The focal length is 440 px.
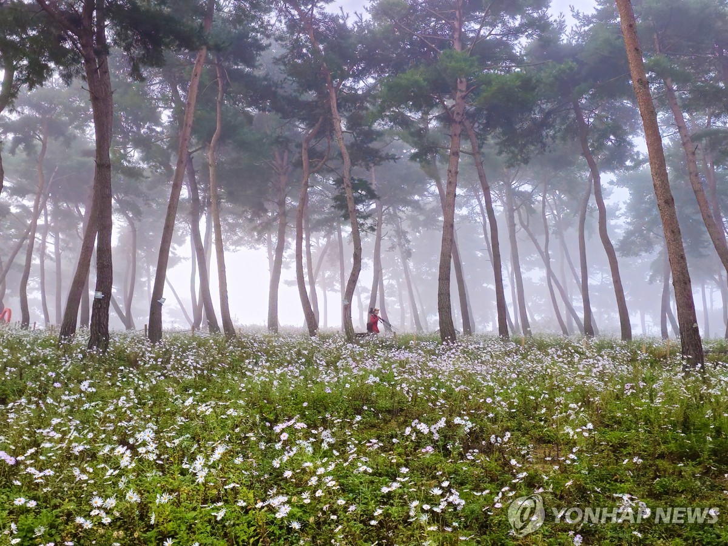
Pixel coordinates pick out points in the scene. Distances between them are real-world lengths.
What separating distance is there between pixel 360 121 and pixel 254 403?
14.3m

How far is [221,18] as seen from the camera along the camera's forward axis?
1738cm

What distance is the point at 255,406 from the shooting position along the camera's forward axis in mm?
6250

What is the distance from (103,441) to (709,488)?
20.7 ft

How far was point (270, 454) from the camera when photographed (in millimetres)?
4953

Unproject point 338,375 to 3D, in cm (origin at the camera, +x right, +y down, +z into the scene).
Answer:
(-46, 182, 788)

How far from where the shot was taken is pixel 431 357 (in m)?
9.98

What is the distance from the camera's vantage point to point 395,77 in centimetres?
1614

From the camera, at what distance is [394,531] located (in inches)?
146

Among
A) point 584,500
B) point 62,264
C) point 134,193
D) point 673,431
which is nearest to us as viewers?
point 584,500

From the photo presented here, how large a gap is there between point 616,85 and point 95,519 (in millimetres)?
20563

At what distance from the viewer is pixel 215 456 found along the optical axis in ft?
14.2

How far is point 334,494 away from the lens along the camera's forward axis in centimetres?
414

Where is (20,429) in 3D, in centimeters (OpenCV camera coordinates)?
(-404, 184, 520)

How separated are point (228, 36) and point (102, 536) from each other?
16.7 meters

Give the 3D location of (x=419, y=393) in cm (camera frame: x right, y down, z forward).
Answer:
(86, 187, 685)

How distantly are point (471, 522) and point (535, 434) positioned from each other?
2054 millimetres

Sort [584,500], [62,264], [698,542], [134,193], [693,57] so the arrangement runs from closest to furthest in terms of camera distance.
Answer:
[698,542], [584,500], [693,57], [134,193], [62,264]

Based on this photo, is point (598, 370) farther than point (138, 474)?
Yes

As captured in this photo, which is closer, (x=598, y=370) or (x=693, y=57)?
(x=598, y=370)

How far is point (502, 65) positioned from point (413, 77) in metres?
3.73

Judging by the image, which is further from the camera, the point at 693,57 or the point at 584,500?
the point at 693,57

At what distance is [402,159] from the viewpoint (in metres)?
30.9
